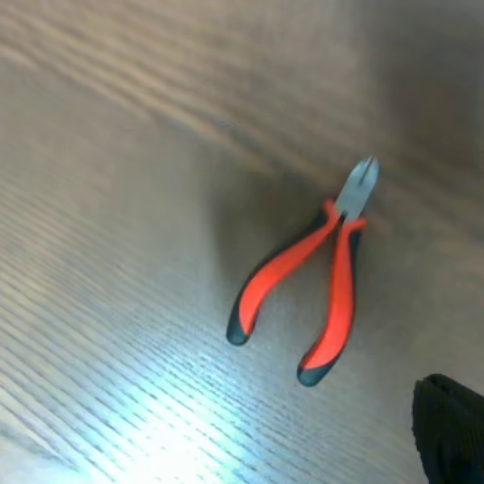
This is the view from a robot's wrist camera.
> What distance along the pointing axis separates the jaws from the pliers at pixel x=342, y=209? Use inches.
The pliers at pixel x=342, y=209 is 5 in ahead.
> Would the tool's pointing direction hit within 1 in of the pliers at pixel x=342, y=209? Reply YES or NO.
NO
